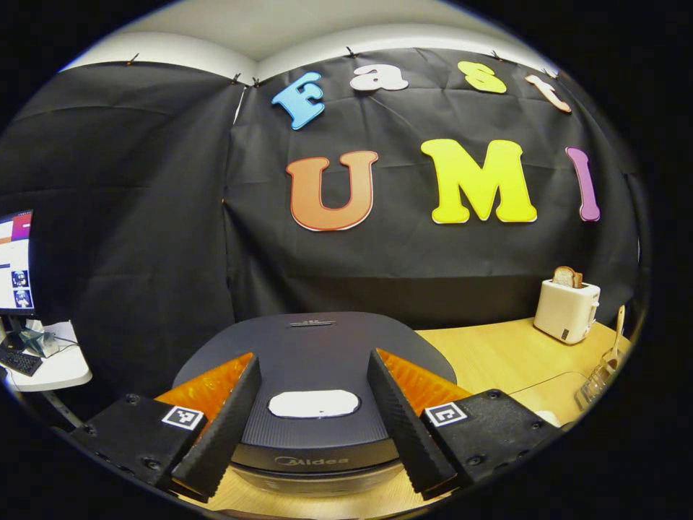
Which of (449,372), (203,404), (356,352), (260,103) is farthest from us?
(260,103)

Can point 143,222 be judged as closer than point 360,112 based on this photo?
Yes

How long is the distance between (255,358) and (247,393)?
0.113 ft

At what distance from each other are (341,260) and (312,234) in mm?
129

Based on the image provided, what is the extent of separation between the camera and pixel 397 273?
617 mm

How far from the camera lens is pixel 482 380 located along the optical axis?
31.9 centimetres

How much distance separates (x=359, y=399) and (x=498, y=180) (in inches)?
26.38

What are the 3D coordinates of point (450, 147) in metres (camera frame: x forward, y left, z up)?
(0.544, -0.313, 0.366)

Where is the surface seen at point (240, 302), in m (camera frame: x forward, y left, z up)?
(0.768, 0.388, -0.179)

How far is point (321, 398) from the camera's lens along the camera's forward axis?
0.117m

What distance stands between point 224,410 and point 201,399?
0.053 feet

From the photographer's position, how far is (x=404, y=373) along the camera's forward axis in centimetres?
11.6

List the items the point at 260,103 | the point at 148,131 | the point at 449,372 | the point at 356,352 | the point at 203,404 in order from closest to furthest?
1. the point at 203,404
2. the point at 449,372
3. the point at 356,352
4. the point at 148,131
5. the point at 260,103

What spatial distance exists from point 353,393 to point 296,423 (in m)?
0.044

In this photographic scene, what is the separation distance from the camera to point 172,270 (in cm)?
60.8

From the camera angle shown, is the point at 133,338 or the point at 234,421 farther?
the point at 133,338

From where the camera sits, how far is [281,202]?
0.718 metres

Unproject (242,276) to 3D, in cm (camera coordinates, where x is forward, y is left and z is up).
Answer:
(76.8, 37.4, -7.1)

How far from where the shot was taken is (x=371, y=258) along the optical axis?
635 mm

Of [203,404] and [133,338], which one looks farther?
[133,338]

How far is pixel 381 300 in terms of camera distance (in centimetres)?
64.2

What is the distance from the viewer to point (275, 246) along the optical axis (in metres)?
0.705

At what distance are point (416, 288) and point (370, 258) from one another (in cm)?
15.8
